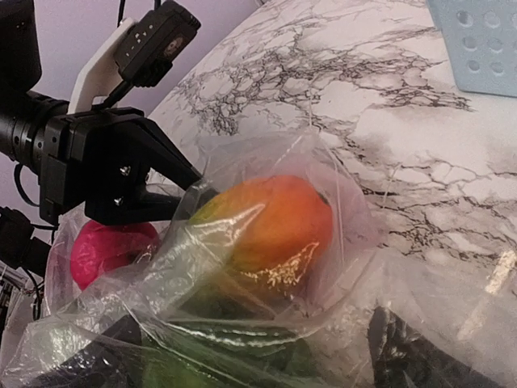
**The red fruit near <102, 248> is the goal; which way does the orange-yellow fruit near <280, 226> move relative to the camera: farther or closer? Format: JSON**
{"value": "farther"}

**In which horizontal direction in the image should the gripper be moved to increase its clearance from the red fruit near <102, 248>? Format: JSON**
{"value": "right"}

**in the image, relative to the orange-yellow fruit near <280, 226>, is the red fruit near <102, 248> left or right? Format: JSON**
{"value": "left"}

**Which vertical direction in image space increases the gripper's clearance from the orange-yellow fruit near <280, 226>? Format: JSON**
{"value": "down"}

